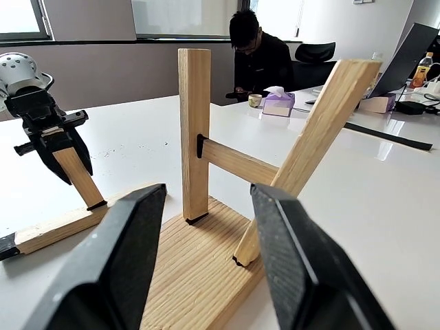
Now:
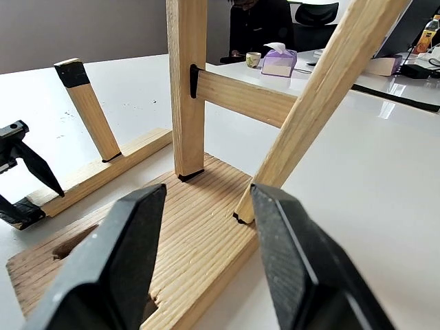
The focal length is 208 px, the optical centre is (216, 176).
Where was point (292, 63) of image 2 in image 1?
[290, 105]
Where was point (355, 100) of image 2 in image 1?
[351, 140]
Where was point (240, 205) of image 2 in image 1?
[238, 249]
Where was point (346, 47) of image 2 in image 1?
[309, 141]
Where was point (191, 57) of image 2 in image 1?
[198, 127]
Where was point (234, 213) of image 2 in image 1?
[233, 256]
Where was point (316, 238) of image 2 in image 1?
on the gripper
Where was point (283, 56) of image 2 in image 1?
[282, 98]
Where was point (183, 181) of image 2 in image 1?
[190, 224]
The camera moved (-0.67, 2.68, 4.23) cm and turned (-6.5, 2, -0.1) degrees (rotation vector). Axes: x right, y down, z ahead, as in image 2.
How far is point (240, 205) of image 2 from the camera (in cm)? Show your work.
In image 1: (238, 249)
Lens distortion: small
Without the rotation = (238, 249) rotated by (6.5, -2, 0.1) degrees = (230, 223)
Disparity in y = 223 − 205 = 18 px
Pixels from centre = 223 − 176 = 47 px
Depth = (focal length × move down − pixels from centre × move ahead) ÷ disparity = (208 × 2.68 − 47 × 4.23) ÷ 18 = (557.44 − 198.81) ÷ 18 = 358.63 ÷ 18 = 19.9 cm
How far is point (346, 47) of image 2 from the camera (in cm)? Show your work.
In image 1: (309, 141)
Lens distortion: small
Without the rotation = (309, 141) rotated by (6.5, -2, 0.1) degrees = (303, 117)
Disparity in y = 117 − 47 = 70 px
Pixels from centre = 117 − 176 = -59 px
Depth = (focal length × move down − pixels from centre × move ahead) ÷ disparity = (208 × 2.68 − (-59) × 4.23) ÷ 70 = (557.44 − (-249.57)) ÷ 70 = 807.01 ÷ 70 = 11.5 cm
